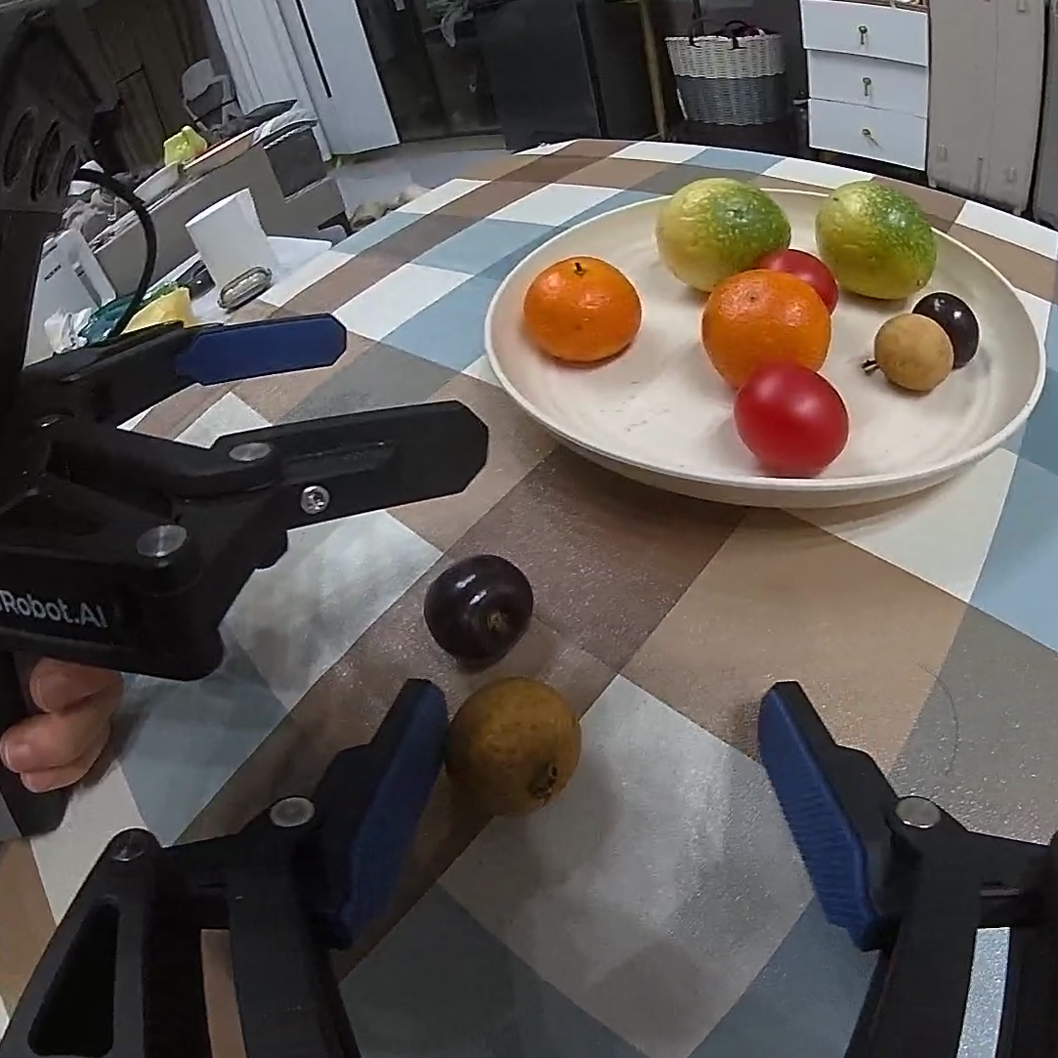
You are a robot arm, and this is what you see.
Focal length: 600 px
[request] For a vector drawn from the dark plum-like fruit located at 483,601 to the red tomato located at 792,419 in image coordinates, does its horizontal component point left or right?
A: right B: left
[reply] A
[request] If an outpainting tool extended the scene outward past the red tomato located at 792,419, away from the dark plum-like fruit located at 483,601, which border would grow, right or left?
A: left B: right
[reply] B
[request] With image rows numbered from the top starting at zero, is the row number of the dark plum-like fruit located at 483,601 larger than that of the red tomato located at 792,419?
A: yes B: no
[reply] A
